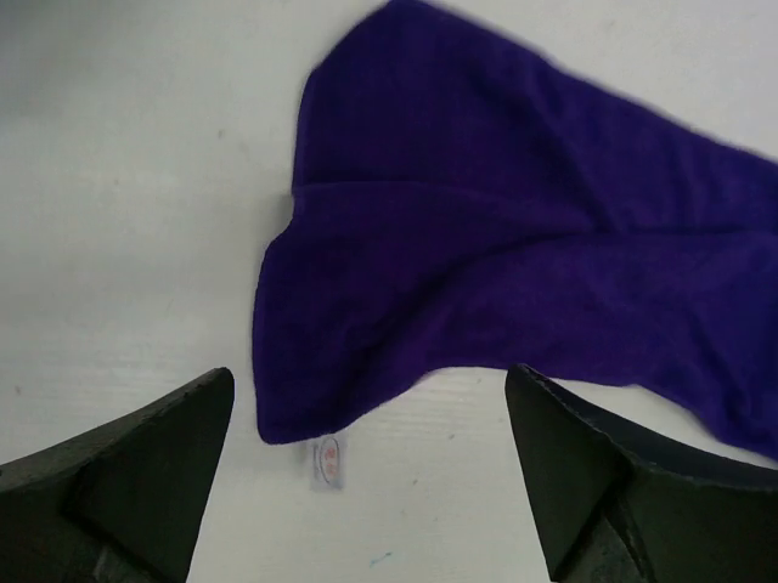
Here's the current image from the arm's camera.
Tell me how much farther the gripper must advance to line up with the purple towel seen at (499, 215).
It's 161 mm.

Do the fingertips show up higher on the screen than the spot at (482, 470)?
Yes.

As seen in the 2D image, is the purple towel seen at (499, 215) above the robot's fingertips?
Yes.

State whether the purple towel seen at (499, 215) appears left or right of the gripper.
I'd say right.

